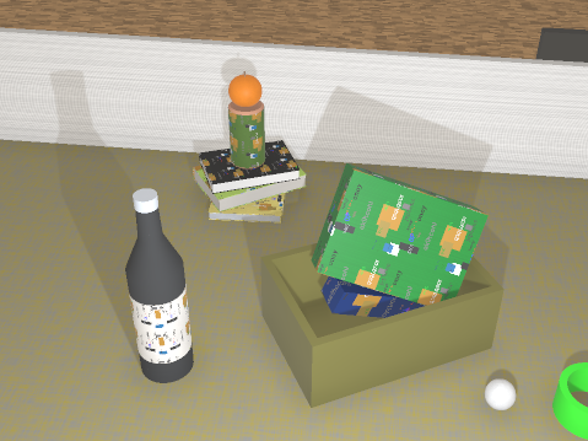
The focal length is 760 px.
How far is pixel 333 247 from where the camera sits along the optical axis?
1.074 meters

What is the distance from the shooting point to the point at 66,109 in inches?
62.79

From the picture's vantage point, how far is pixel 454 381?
3.628 feet

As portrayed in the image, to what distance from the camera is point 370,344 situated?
104.0 cm

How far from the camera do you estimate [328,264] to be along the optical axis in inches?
42.47

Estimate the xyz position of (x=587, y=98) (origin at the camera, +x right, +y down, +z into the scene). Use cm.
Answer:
(56.6, -23.4, 143.8)

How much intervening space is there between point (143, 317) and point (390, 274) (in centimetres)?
35.1

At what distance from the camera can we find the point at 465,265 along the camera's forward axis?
1.104 meters

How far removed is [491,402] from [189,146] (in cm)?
85.4

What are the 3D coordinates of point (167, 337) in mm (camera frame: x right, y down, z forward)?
(-173, 160, 1056)

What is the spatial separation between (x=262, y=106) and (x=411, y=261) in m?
0.461

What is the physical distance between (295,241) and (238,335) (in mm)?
252

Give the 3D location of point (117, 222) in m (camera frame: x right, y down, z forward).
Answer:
(-0.324, 0.004, 1.418)

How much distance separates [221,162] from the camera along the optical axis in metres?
1.461

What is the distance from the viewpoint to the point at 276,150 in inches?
59.00

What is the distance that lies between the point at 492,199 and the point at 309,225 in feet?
1.218

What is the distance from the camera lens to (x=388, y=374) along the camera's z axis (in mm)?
1094
